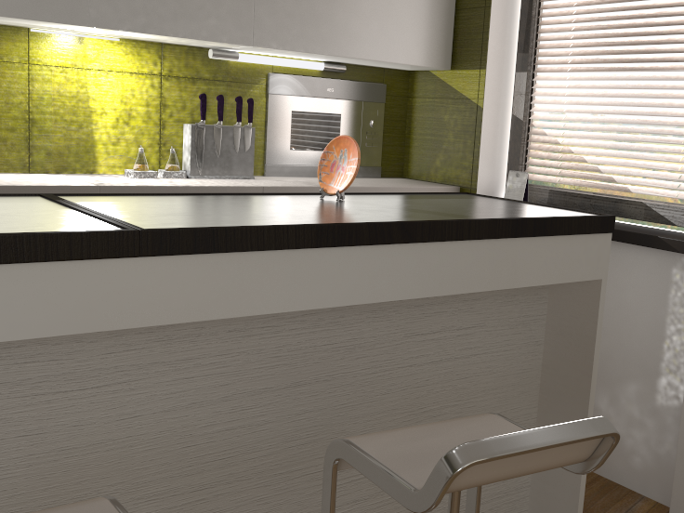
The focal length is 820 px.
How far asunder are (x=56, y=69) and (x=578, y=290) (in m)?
2.13

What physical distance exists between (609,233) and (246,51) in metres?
1.88

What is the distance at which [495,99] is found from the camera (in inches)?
150

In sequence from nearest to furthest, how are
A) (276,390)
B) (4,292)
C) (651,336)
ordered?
(4,292), (276,390), (651,336)

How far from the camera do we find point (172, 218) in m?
1.84

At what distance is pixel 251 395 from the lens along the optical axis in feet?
6.79

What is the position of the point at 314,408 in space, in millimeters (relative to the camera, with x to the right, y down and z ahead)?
(-72, 401, 2187)

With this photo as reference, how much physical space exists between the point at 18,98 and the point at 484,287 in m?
2.00

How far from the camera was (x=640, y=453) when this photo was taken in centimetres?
314

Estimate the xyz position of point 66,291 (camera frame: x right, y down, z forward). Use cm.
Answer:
(-51, 6, 156)

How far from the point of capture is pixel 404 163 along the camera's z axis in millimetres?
4257

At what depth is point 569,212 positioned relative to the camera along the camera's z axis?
8.20ft

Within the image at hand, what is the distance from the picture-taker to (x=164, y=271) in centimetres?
166

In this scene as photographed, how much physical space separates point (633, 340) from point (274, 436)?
1.66 meters

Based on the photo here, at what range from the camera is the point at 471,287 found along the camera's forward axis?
84.9 inches

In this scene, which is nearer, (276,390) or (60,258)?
(60,258)

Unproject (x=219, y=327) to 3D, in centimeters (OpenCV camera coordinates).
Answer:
(-29, 17, 199)

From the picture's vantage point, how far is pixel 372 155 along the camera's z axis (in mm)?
4126

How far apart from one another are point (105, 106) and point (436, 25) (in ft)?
5.02

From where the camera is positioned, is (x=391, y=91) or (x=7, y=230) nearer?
(x=7, y=230)

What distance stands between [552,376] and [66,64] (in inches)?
85.5

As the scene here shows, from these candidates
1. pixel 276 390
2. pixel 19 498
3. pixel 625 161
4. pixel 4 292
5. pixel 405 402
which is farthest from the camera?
pixel 625 161

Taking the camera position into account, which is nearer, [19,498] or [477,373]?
[19,498]
